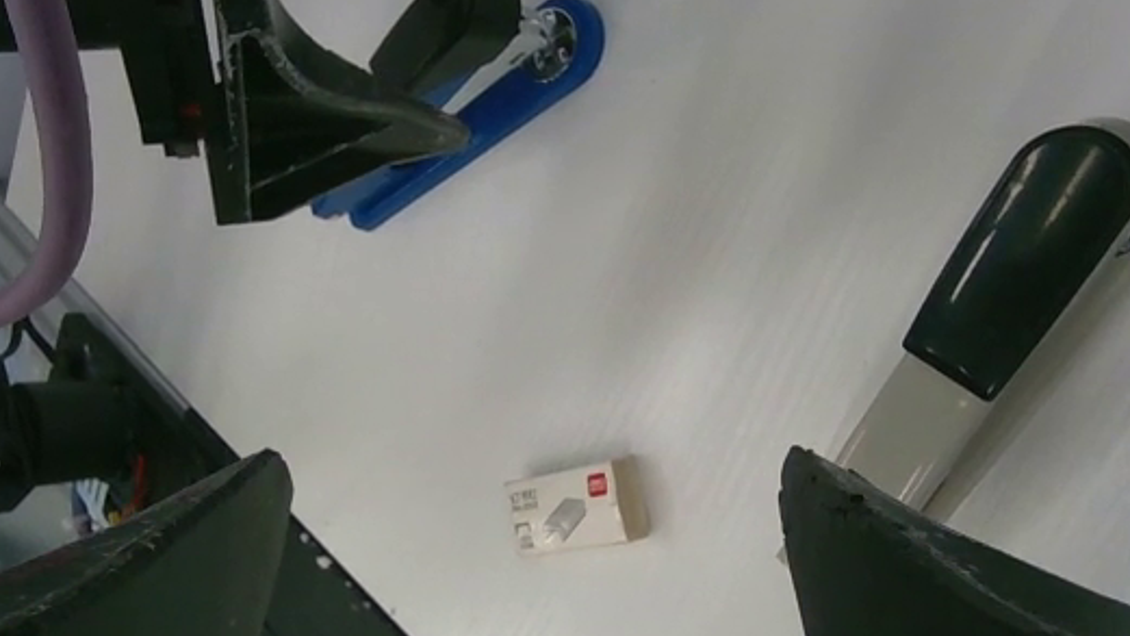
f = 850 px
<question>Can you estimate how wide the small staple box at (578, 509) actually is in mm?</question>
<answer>29</answer>
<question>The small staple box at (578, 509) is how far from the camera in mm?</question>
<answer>318</answer>
